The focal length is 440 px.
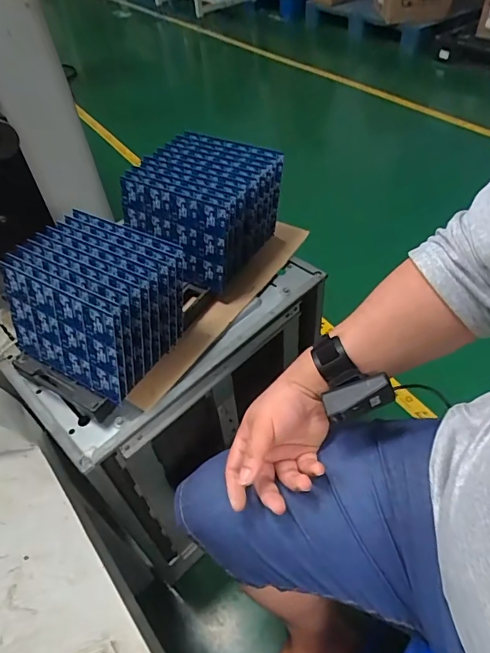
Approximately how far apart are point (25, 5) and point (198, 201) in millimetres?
468

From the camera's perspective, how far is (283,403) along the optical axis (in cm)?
46.2

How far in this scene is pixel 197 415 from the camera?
687 mm

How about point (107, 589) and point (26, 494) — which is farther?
point (26, 494)

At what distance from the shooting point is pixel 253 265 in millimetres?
738

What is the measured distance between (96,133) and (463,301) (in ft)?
8.734

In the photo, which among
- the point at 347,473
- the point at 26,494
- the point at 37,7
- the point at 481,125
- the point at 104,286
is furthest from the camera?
the point at 481,125

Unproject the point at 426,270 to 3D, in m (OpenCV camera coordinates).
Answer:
(0.173, -0.053, 0.423)

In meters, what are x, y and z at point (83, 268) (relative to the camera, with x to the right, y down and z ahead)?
(-0.196, -0.071, 0.540)

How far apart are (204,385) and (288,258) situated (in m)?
0.264

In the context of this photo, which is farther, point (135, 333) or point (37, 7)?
point (37, 7)

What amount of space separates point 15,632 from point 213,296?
473mm

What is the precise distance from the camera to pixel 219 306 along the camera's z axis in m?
0.684

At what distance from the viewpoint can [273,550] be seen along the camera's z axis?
485 mm

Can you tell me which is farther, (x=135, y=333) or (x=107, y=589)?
(x=135, y=333)

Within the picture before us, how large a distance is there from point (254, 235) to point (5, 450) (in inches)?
17.98

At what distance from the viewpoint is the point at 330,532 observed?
0.458 m

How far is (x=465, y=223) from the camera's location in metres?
0.403

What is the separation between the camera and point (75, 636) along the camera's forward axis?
0.320 metres

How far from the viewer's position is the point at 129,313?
517 mm

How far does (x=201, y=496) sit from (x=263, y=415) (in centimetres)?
14.2

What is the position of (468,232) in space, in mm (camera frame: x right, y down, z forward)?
(199, -84, 397)

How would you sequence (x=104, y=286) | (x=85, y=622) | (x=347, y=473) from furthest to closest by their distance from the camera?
(x=104, y=286) > (x=347, y=473) > (x=85, y=622)
